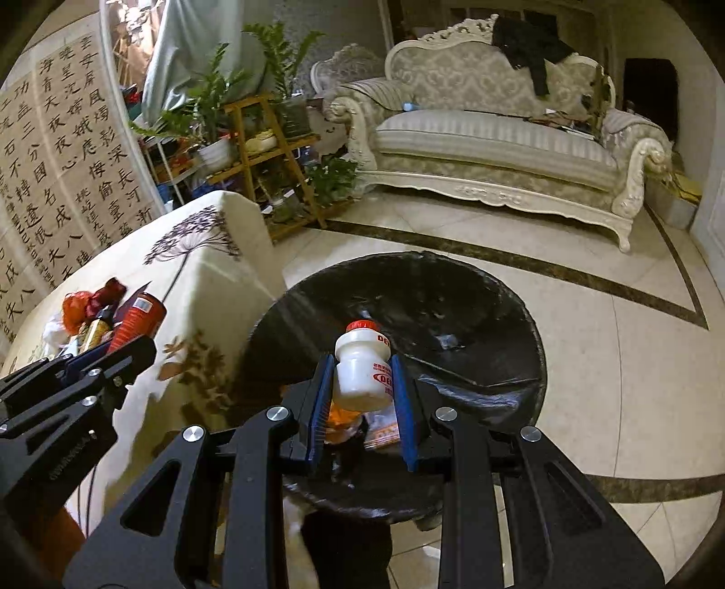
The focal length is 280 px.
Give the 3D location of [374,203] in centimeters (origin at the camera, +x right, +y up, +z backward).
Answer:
(6.4, 51.9, -158.1)

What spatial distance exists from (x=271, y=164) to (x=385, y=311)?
3.928 ft

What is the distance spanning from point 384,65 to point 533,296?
3794 mm

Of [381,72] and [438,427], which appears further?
[381,72]

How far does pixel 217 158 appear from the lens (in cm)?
101.5

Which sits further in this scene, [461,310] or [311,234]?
[311,234]

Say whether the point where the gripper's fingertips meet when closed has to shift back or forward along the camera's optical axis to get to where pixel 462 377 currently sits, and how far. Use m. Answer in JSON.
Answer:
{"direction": "forward", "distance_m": 0.098}

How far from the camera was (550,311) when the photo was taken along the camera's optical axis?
0.864 meters

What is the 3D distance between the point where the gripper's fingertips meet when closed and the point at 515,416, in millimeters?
127

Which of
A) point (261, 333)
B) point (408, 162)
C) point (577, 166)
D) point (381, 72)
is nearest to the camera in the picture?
point (261, 333)

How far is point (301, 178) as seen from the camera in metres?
1.255

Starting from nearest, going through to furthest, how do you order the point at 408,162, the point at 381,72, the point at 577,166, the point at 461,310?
the point at 461,310 → the point at 577,166 → the point at 408,162 → the point at 381,72

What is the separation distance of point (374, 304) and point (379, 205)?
1315 millimetres

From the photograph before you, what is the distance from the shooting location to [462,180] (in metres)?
1.285

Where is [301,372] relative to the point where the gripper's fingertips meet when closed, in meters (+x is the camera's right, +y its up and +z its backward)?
(-0.069, -0.051, -0.162)

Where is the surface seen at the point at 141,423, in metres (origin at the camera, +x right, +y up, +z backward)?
(-0.140, -0.082, -0.119)

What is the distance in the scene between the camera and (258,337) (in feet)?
0.877

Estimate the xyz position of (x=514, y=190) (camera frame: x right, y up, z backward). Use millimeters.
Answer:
(746, 505, -1171)

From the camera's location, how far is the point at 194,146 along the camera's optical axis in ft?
4.002

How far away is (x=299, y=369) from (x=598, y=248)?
149.9cm

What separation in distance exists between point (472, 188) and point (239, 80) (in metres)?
1.295

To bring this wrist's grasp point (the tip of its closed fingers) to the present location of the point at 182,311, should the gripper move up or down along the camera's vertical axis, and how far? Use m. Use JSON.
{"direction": "up", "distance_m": 0.021}

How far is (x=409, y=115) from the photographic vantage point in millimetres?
1277

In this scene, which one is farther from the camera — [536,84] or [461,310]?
[536,84]

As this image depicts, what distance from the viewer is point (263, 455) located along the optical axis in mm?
59

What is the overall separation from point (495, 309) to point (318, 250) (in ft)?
3.757

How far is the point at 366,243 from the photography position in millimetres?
1314
